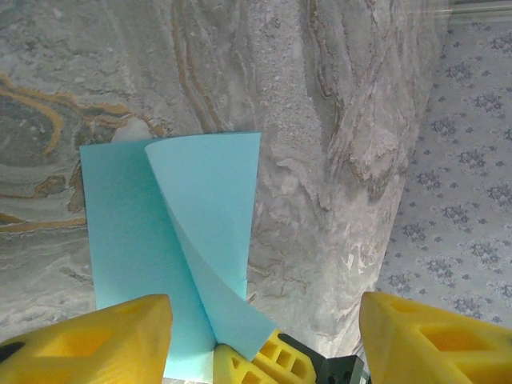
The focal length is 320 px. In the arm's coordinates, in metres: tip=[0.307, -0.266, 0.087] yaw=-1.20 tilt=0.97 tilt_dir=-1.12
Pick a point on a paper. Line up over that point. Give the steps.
Paper: at (170, 202)
Spot straight below the gripper: (123, 239)
Offset right in the image ≈ 0.025 m
Offset up in the image ≈ 0.010 m
Image right, in the arm's axes = (cos(yaw), sin(yaw)) = (cos(-1.20), sin(-1.20)) = (0.362, -0.932)
Image up, in the arm's axes = (-sin(yaw), cos(yaw)) = (0.932, 0.362)
Move = offset right · image right + offset up · image up = 0.025 · (0.362, -0.932) + 0.010 · (0.932, 0.362) = (0.018, -0.020) m
Target = tip + move = (0.307, -0.266) + (0.018, -0.020) = (0.325, -0.286) m
Distance to move = √(0.018² + (-0.020)²) = 0.027 m
Lined up before the move (within 0.02 m)? 0.027 ≥ 0.02, so no
